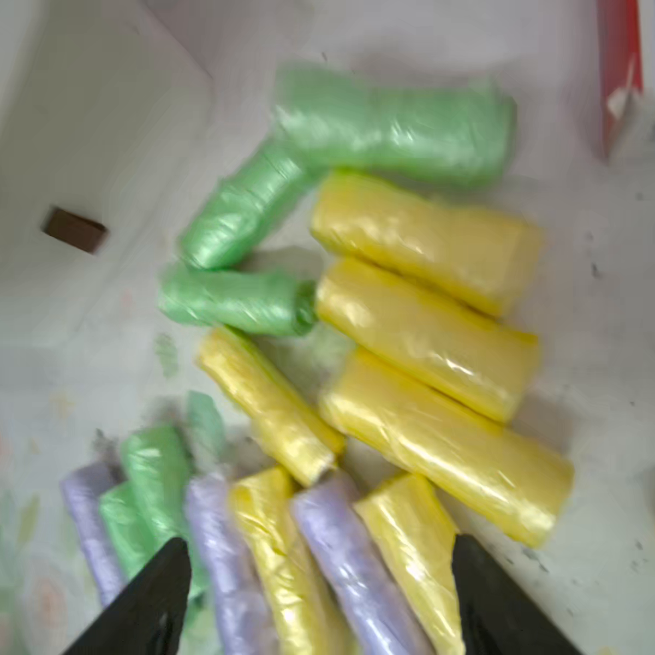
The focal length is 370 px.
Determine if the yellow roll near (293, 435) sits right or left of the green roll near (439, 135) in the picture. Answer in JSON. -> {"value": "left"}
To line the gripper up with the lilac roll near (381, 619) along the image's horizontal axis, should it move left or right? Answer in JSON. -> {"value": "right"}
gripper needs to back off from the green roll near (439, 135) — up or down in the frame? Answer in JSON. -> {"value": "down"}
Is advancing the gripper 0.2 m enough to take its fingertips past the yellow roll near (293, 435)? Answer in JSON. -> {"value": true}
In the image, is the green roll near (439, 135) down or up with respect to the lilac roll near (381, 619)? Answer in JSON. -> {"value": "up"}
